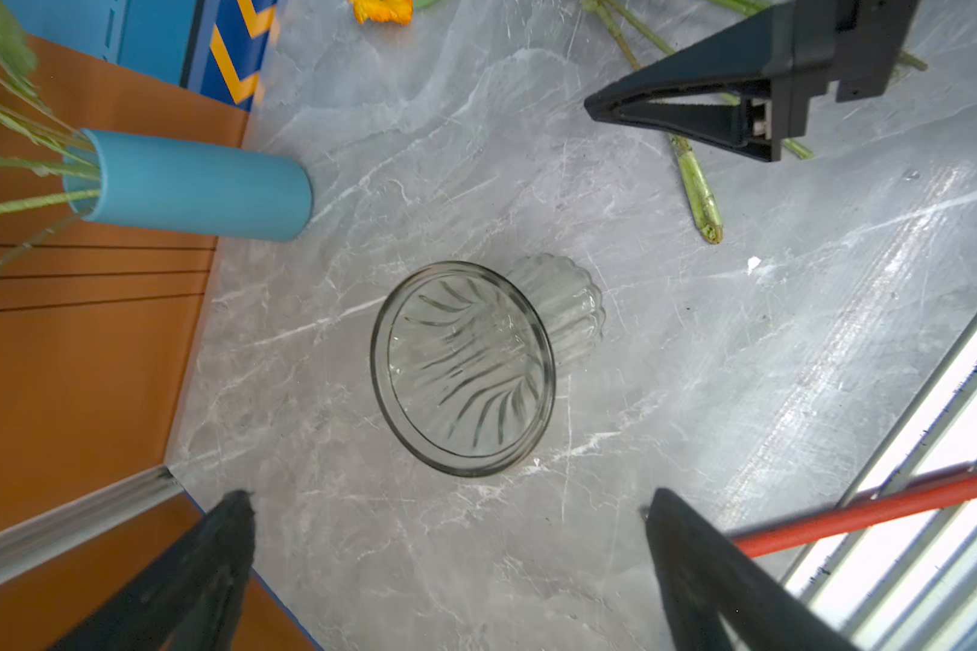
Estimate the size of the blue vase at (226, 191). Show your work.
True size ≈ 20.4 cm
Edge pixels: (101, 177), (312, 201)
Size in pixels = sqrt((312 - 101)^2 + (201 - 177)^2) = 212 px
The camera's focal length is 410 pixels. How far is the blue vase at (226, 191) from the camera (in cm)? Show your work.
Distance from the camera = focal length * true size / size in pixels = 410 * 20.4 / 212 = 39.5 cm
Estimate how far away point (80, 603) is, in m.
0.545
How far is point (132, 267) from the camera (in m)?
0.543
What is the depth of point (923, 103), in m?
0.271
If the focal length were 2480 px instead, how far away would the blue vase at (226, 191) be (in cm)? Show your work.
Distance from the camera = focal length * true size / size in pixels = 2480 * 20.4 / 212 = 238.6 cm
